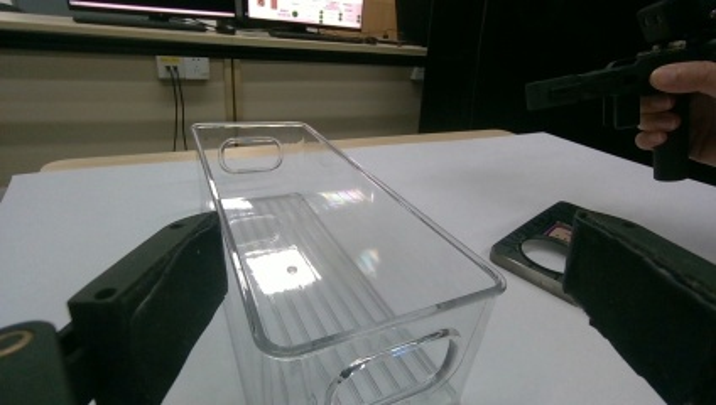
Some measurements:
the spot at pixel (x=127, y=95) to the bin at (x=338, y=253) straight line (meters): 1.32
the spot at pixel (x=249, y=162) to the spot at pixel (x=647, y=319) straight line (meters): 0.32
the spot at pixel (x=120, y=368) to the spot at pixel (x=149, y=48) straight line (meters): 1.09
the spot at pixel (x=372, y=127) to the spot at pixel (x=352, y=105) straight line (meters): 0.18
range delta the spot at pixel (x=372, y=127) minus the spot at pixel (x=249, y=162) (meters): 1.59
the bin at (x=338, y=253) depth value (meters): 0.28
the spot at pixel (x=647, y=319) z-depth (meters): 0.07
